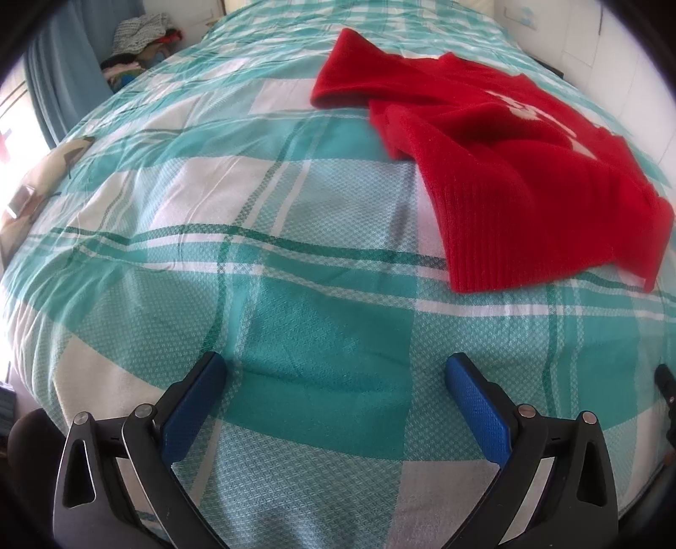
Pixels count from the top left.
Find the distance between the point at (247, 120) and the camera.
roughly 0.212 metres

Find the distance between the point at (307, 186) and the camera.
roughly 0.154 metres

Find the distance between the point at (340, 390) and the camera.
roughly 0.086 metres

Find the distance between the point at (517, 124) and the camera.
roughly 0.135 metres

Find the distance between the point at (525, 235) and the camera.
roughly 0.099 metres

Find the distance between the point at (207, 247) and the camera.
roughly 0.129 metres

